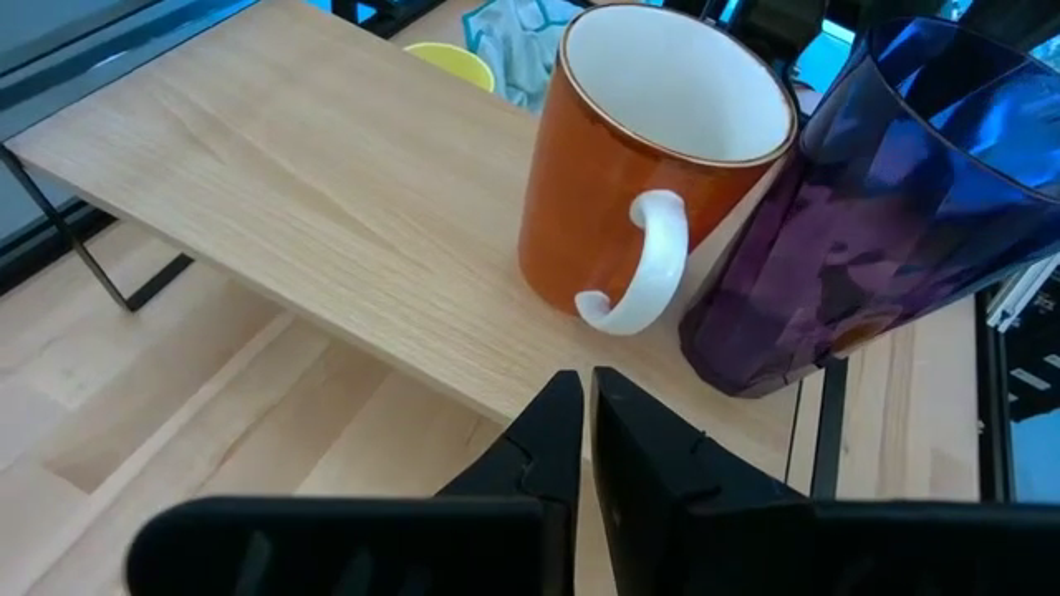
> Turn this picture upside down. Is the orange mug @ 668,129 then on the left or right of the dark purple mug @ 906,209?
Right
> To shift the view from the dark purple mug @ 906,209 toward the orange mug @ 668,129, should the camera pan left or right?
Left
